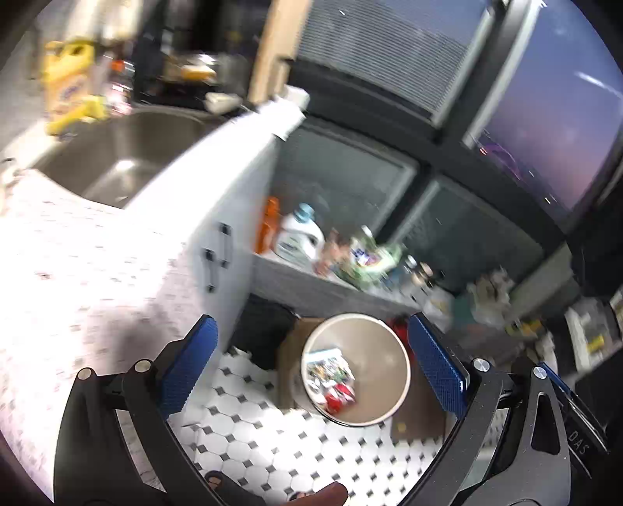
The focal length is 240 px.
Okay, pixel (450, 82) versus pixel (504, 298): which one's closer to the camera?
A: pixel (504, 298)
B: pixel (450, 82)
B
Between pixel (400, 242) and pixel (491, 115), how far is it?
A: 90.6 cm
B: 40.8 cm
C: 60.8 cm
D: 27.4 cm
C
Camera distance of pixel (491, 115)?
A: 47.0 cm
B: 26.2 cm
A
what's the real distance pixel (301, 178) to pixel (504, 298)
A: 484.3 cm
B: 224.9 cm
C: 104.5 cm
C
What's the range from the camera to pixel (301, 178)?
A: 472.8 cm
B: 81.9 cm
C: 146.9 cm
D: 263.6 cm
B
